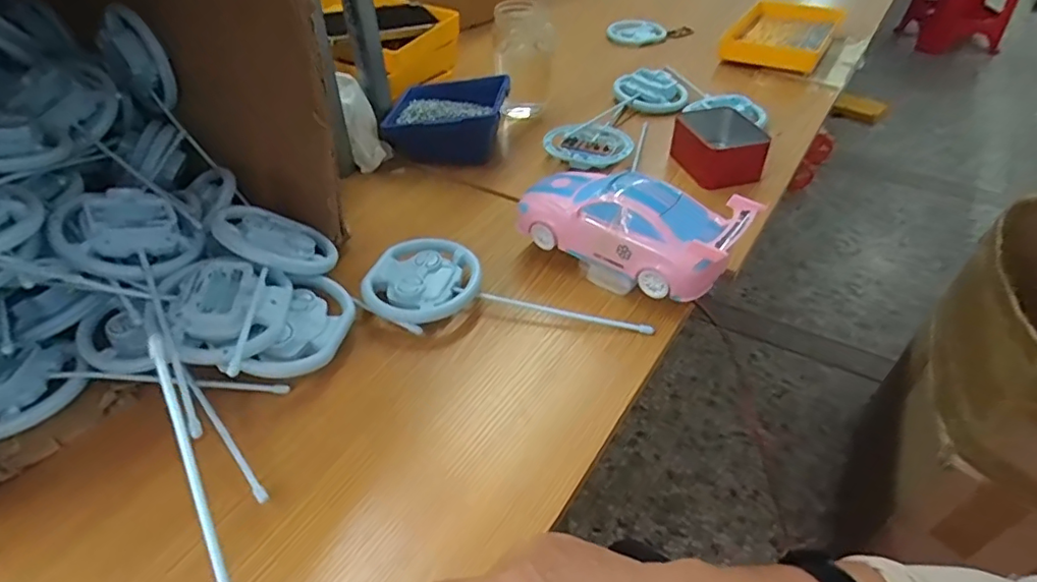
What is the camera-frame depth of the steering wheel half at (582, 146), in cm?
67.7
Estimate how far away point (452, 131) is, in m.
0.665
